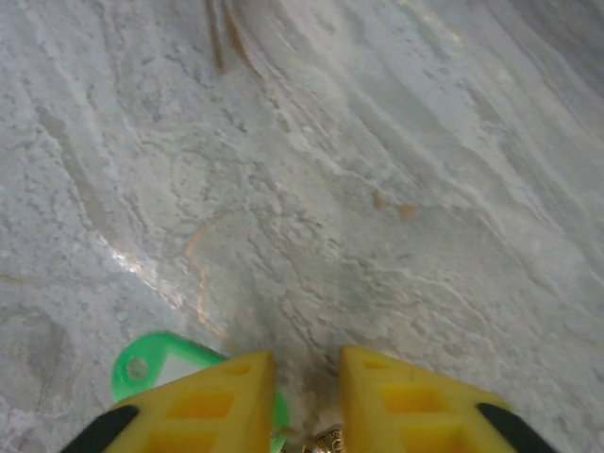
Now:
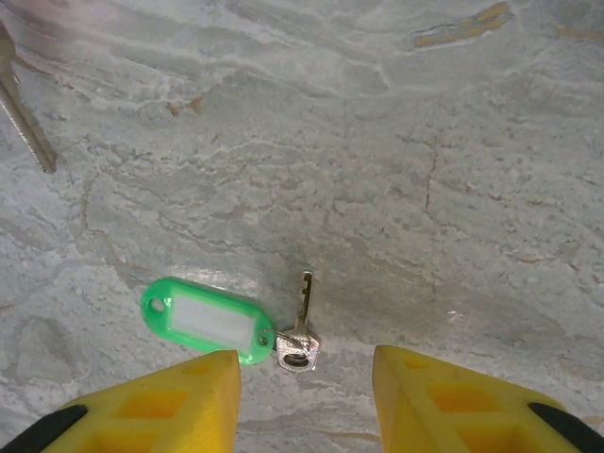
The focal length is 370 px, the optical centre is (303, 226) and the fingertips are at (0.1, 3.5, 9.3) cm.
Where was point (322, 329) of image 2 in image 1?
out of view
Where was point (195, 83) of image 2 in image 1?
[419, 191]
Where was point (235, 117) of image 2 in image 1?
[439, 249]
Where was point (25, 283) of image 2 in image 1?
[58, 267]
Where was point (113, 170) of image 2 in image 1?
[264, 216]
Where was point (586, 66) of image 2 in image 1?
out of view
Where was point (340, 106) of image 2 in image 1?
[554, 306]
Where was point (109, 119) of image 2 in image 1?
[298, 164]
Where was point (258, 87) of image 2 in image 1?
[482, 236]
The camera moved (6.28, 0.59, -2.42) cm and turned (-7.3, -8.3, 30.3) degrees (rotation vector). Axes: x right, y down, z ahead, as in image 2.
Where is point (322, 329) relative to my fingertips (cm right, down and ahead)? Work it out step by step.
In image 1: out of view, so can't triangulate
Depth ≈ 12.1 cm
Right of the camera = (x - centre x) * depth / focal length = (322 - 303) * 12.1 / 370 = 0.6 cm
Down from the camera = (y - centre y) * depth / focal length = (329 - 226) * 12.1 / 370 = 3.4 cm
From the fingertips = (right, down, depth) - fingertips = (0.6, 3.4, 12.1) - (0.1, 3.5, 9.3) = (0.5, -0.1, 2.8) cm
Between the fingers? no
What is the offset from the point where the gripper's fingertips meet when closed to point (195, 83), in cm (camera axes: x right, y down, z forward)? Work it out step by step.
In image 1: (419, 191)
Lens distortion: small
With the camera's turn undone = (419, 191) rotated by (7.3, 8.3, -30.3) degrees = (433, 68)
Shift in x = 433 - 195 = 238 px
Pixels from centre = 433 - 303 = 130 px
Depth = (focal length * move right - pixels from centre * move ahead) / shift = (370 * 6.28 - 130 * (-2.42)) / 238 = (2323.6 - (-314.6)) / 238 = 2638.2 / 238 = 11.1 cm
Right of the camera = (x - centre x) * depth / focal length = (195 - 303) * 11.1 / 370 = -3.2 cm
Down from the camera = (y - centre y) * depth / focal length = (83 - 226) * 11.1 / 370 = -4.3 cm
From the fingertips = (right, down, depth) - fingertips = (-3.2, -4.3, 11.1) - (0.1, 3.5, 9.3) = (-3.3, -7.8, 1.8) cm
Between the fingers? no
